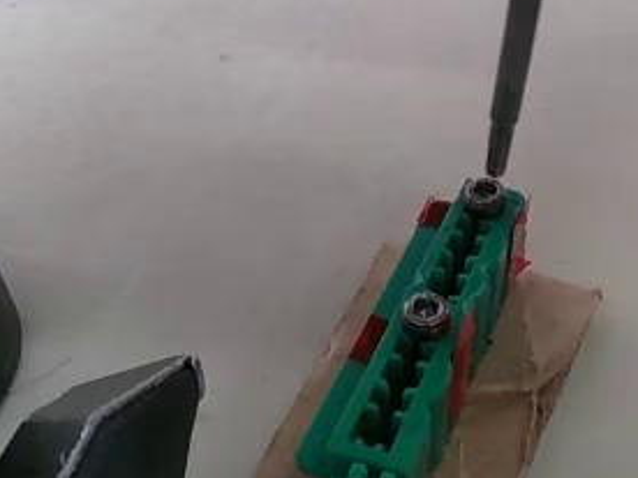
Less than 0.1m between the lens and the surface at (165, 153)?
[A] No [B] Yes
[A] No
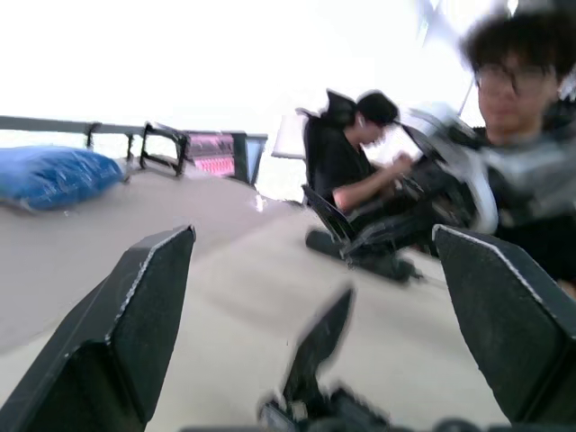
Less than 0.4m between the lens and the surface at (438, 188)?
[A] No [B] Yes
[B] Yes
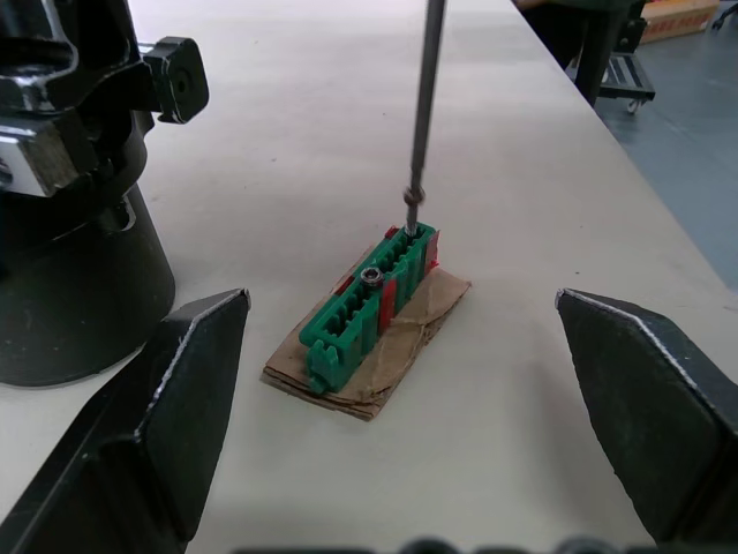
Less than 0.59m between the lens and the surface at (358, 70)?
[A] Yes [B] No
[A] Yes
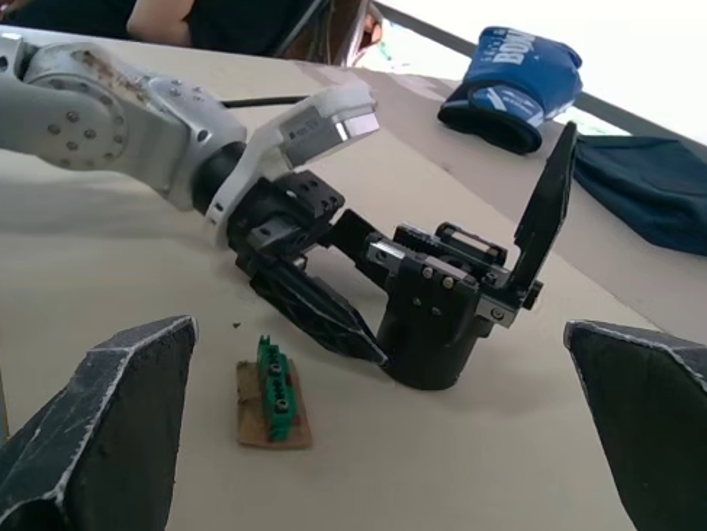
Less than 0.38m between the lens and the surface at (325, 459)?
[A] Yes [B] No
[A] Yes
